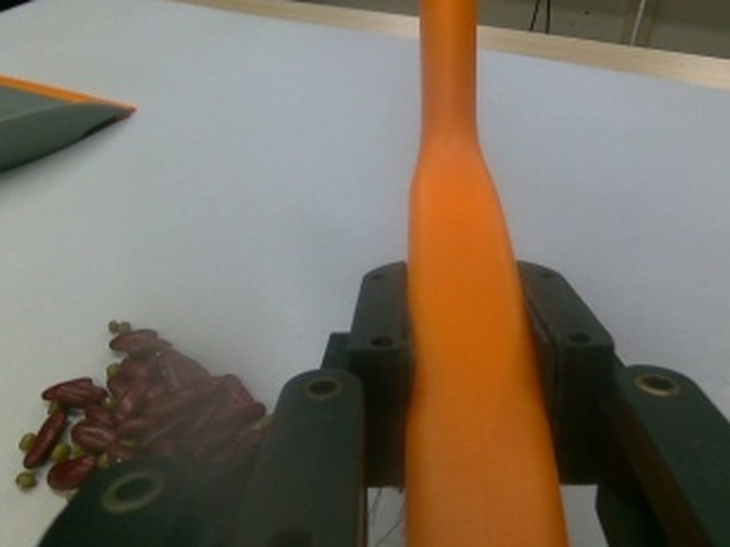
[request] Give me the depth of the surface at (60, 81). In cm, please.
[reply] I'd estimate 36.4 centimetres.
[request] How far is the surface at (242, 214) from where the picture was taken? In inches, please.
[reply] I'd say 9.3 inches.
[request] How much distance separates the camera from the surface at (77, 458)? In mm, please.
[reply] Depth: 155 millimetres.
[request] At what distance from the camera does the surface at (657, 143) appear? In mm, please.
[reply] It's 249 millimetres away.
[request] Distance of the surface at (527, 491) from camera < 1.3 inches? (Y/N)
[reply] N
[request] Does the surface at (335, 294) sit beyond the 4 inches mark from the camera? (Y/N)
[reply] Y
